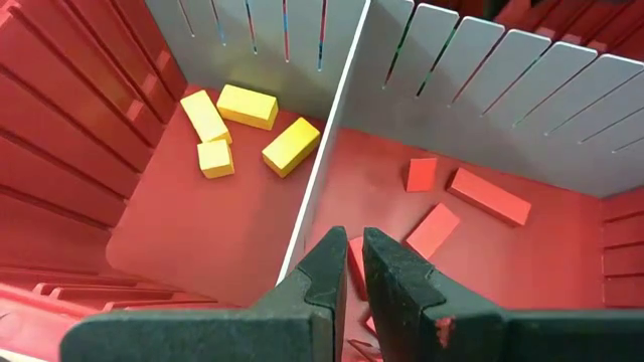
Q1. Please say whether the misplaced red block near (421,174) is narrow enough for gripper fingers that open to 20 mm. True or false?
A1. False

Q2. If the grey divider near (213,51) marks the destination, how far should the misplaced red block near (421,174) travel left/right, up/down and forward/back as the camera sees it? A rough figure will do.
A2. 223 mm to the left, 125 mm up, 35 mm back

